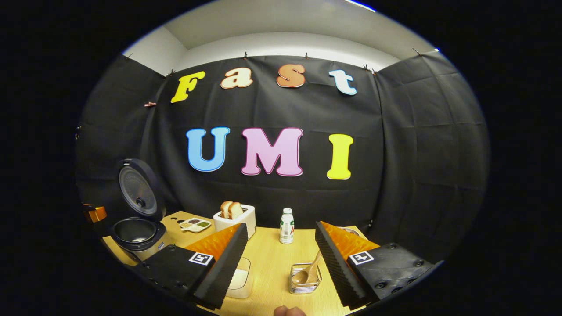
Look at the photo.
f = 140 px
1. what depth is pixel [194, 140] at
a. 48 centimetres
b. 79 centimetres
b.
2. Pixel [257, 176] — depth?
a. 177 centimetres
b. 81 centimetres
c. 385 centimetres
b.
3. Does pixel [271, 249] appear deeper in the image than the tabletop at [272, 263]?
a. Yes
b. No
a.
